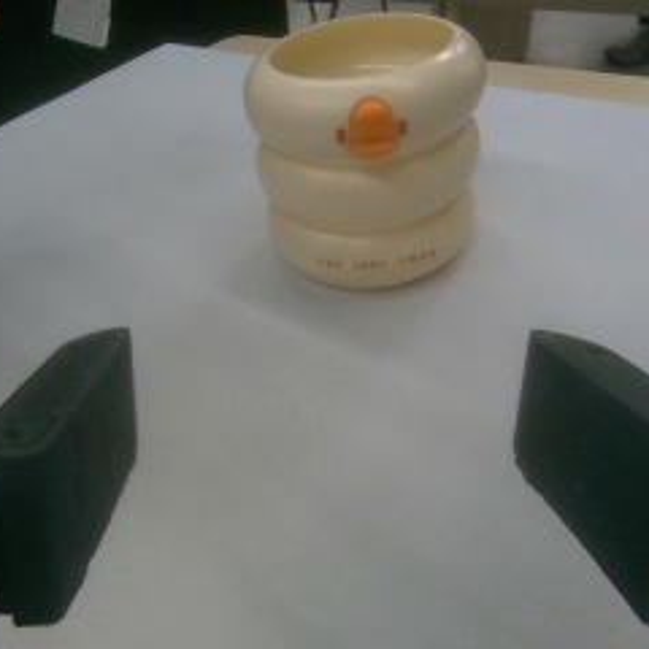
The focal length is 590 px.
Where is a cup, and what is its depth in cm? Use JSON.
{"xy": [366, 85], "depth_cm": 21.9}
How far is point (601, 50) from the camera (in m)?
1.99
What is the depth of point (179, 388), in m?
0.26
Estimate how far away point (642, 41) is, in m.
1.96
